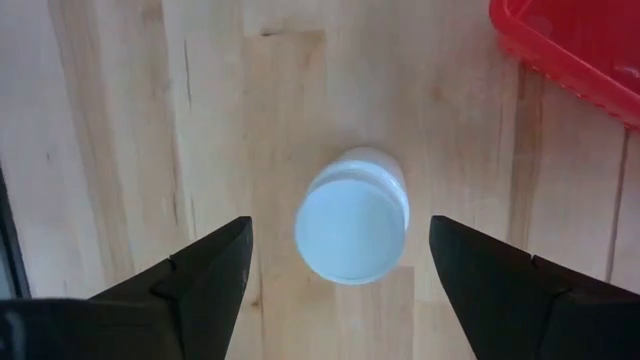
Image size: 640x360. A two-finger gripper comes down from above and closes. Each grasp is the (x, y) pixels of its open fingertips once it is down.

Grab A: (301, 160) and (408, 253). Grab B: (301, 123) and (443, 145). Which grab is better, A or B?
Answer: A

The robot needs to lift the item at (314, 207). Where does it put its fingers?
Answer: [[291, 181], [429, 232]]

